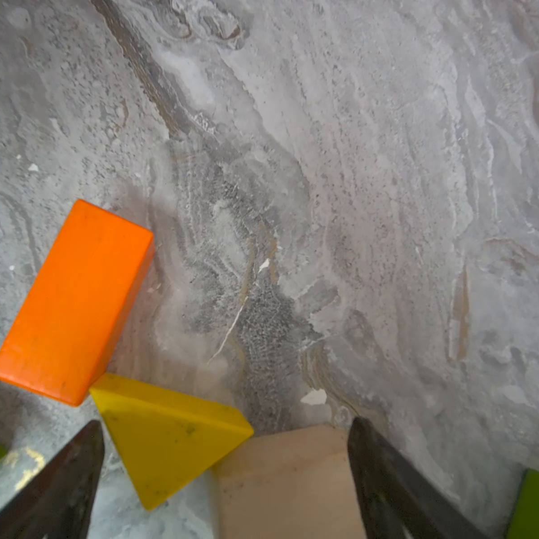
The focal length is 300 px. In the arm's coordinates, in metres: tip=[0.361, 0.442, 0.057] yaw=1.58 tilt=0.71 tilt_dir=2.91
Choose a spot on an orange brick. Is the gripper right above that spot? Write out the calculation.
Orange brick: pixel (77, 303)
Where the gripper would land: (225, 428)
Gap right in the picture: about -0.051 m
Gap up in the picture: about 0.038 m
Picture right, in the arm's axes = (cos(yaw), sin(yaw)) = (cos(1.58), sin(1.58)) = (-0.009, 1.000)
Picture up, in the arm's axes = (-sin(yaw), cos(yaw)) = (-1.000, -0.009)
Move = gap right * picture right + gap up * picture up = -0.051 * (-0.009, 1.000) + 0.038 * (-1.000, -0.009) = (-0.038, -0.051) m
Target = tip + move = (0.361, 0.442) + (-0.038, -0.051) = (0.323, 0.391) m
Distance to move = sqrt((-0.038)^2 + (-0.051)^2) = 0.064 m
Lined up (within 0.02 m)? 0.064 >= 0.02, so no
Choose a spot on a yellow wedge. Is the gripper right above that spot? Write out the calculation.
Yellow wedge: pixel (169, 434)
Where the gripper would land: (225, 428)
Gap right in the picture: about -0.018 m
Gap up in the picture: about -0.001 m
Picture right, in the arm's axes = (cos(yaw), sin(yaw)) = (cos(1.58), sin(1.58)) = (-0.009, 1.000)
Picture up, in the arm's axes = (-sin(yaw), cos(yaw)) = (-1.000, -0.009)
Move = gap right * picture right + gap up * picture up = -0.018 * (-0.009, 1.000) + (-0.001) * (-1.000, -0.009) = (0.001, -0.018) m
Target = tip + move = (0.361, 0.442) + (0.001, -0.018) = (0.362, 0.424) m
Distance to move = sqrt(0.001^2 + (-0.018)^2) = 0.018 m
Lined up (within 0.02 m)? 0.018 < 0.02, so yes
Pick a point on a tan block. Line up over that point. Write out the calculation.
Tan block: pixel (280, 481)
Where the gripper would land: (225, 428)
Gap right in the picture: about 0.021 m
Gap up in the picture: about -0.017 m
Picture right, in the arm's axes = (cos(yaw), sin(yaw)) = (cos(1.58), sin(1.58)) = (-0.009, 1.000)
Picture up, in the arm's axes = (-sin(yaw), cos(yaw)) = (-1.000, -0.009)
Move = gap right * picture right + gap up * picture up = 0.021 * (-0.009, 1.000) + (-0.017) * (-1.000, -0.009) = (0.017, 0.021) m
Target = tip + move = (0.361, 0.442) + (0.017, 0.021) = (0.378, 0.463) m
Distance to move = sqrt(0.017^2 + 0.021^2) = 0.027 m
Lined up to begin with (within 0.02 m)? 0.027 >= 0.02, so no
